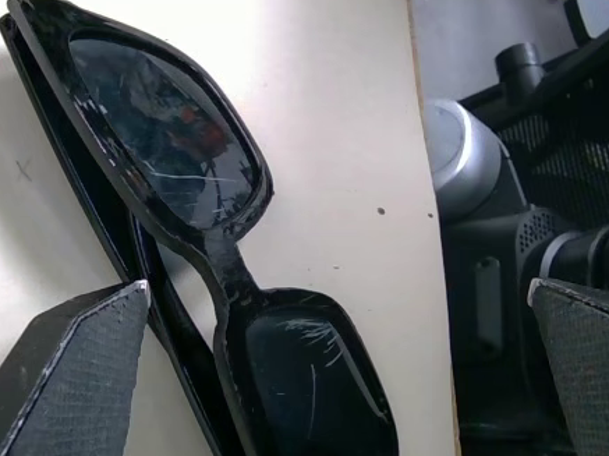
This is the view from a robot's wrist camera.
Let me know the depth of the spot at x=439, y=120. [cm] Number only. 35.7
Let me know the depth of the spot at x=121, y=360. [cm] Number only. 8.6
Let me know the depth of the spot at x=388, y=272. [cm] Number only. 16.0
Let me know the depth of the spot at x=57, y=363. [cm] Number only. 6.5
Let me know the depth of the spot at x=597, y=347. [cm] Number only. 8.1
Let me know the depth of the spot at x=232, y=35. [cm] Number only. 16.0
